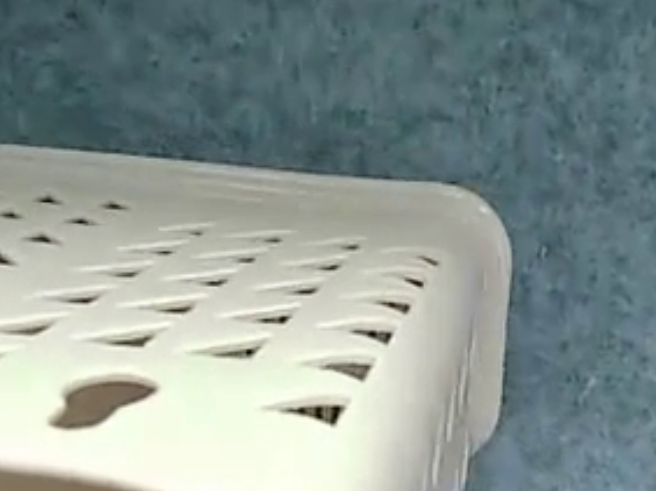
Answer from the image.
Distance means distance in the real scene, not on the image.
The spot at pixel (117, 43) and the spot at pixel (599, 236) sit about 6 inches from each other.
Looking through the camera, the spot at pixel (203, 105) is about 12 inches away.
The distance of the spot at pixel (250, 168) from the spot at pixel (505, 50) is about 3 inches.
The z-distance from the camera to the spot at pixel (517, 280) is 11 inches.
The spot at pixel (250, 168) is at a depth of 12 inches.
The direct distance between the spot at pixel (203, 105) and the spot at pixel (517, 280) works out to 4 inches.
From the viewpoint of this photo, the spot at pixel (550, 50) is 11 inches away.
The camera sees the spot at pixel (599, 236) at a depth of 11 inches.
